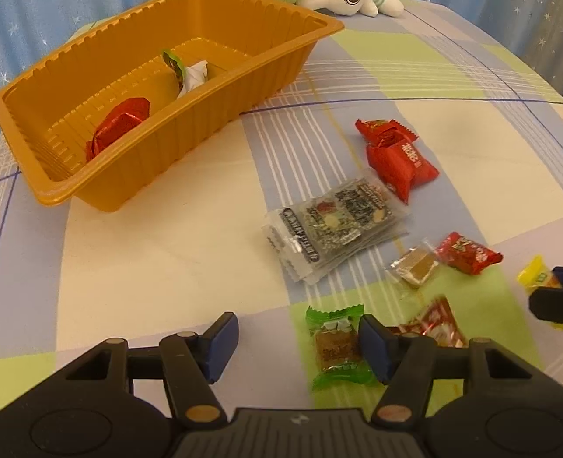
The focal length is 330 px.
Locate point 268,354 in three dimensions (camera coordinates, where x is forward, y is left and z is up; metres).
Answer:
(0.161, 0.007, -0.065)

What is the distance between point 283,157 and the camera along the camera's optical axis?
0.791 ft

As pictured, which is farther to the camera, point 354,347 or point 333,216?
point 333,216

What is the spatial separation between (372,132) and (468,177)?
91 mm

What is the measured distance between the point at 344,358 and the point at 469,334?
8.4cm

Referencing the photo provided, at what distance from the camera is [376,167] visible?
0.208m

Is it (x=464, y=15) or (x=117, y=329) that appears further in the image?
(x=464, y=15)

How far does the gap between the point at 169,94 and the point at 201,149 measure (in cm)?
8.9

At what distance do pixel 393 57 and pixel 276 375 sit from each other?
37.5cm

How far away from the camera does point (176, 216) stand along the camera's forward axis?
209mm

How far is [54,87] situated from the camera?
244mm

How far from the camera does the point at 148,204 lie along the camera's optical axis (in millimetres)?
214

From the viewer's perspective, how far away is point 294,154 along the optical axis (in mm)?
243

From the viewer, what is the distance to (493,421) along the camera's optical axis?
1.84 inches

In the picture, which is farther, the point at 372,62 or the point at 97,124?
the point at 372,62

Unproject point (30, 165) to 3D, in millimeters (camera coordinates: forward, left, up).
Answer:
(150, 150, 39)

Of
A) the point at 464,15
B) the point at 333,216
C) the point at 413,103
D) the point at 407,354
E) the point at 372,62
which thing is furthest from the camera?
the point at 464,15

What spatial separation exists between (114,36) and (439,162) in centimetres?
34.2

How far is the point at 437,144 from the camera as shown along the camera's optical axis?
0.849ft

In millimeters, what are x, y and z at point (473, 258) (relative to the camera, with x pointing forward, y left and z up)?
(174, -117, -18)

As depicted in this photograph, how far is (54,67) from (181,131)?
18.6cm

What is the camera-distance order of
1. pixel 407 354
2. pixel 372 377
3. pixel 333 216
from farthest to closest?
pixel 333 216, pixel 372 377, pixel 407 354

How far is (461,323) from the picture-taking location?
169 mm
